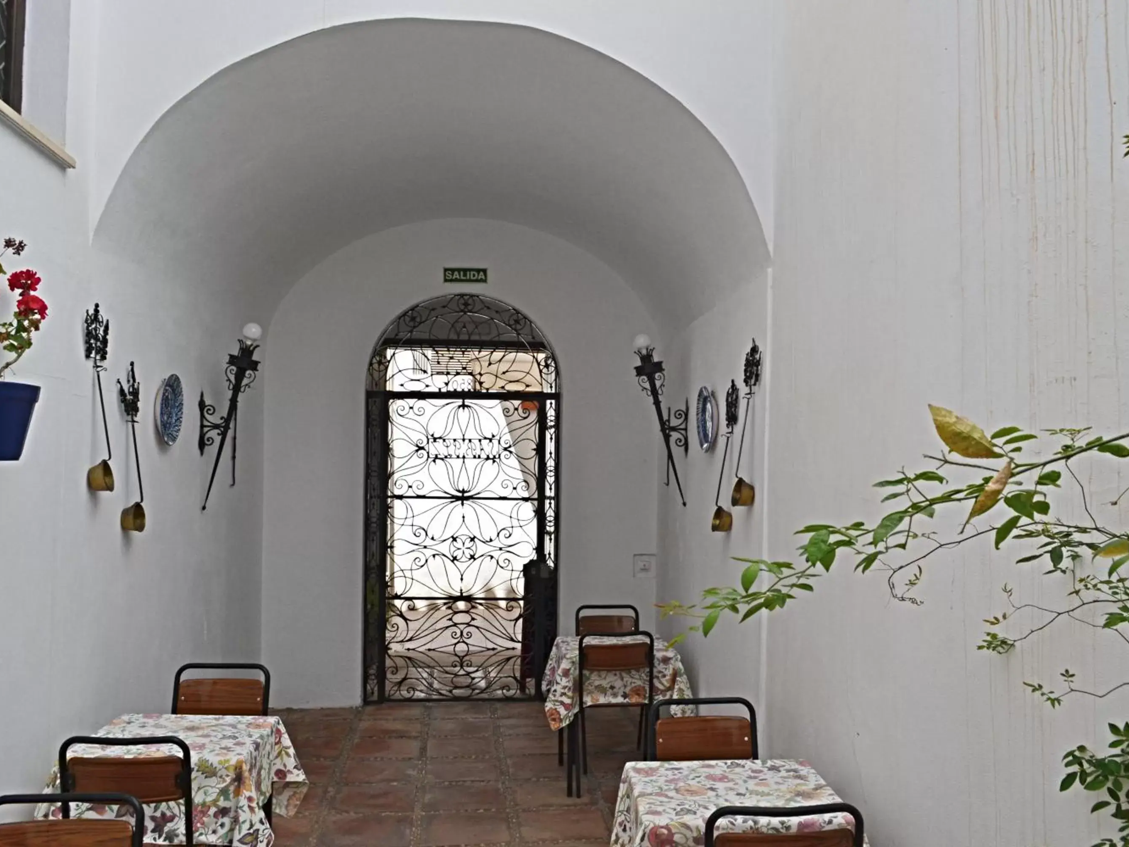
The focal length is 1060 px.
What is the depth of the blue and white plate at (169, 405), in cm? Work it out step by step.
Endpoints: (171, 374), (167, 446)
Physical size ≈ 32.4 cm
Apparent size = √((171 − 167)² + (446 − 374)²) = 72 px
Distance = focal length × physical size / apparent size = 1060 × 32.4 / 72 = 477.0 cm
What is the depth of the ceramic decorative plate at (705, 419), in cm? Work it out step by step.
Endpoints: (705, 386), (707, 452)
Physical size ≈ 33.5 cm
Apparent size = √((707 − 705)² + (452 − 386)²) = 66 px
Distance = focal length × physical size / apparent size = 1060 × 33.5 / 66 = 538.0 cm
